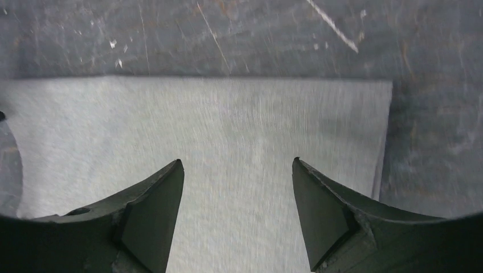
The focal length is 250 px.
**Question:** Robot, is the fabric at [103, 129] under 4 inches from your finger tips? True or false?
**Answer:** False

